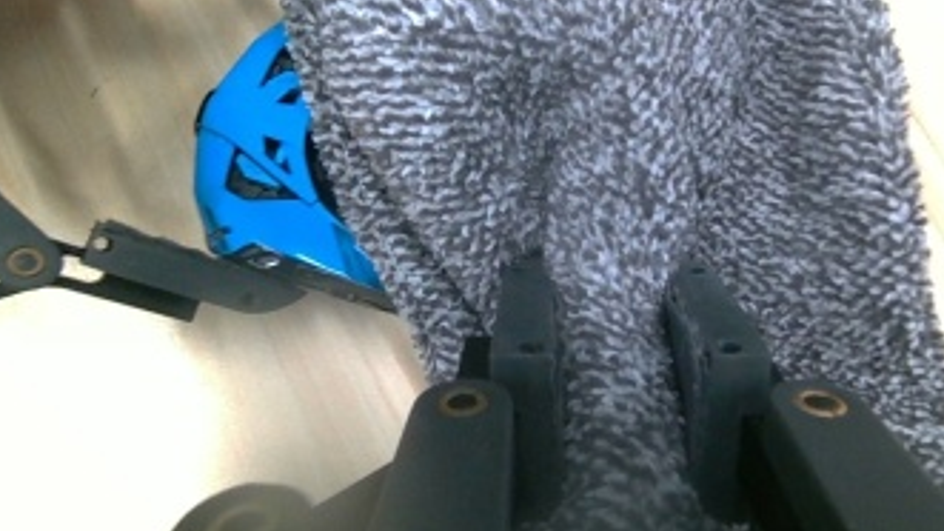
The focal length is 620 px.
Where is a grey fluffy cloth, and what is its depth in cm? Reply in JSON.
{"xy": [631, 109], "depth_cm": 9.8}
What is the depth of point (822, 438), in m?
0.062
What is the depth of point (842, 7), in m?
0.101
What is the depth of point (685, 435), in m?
0.081
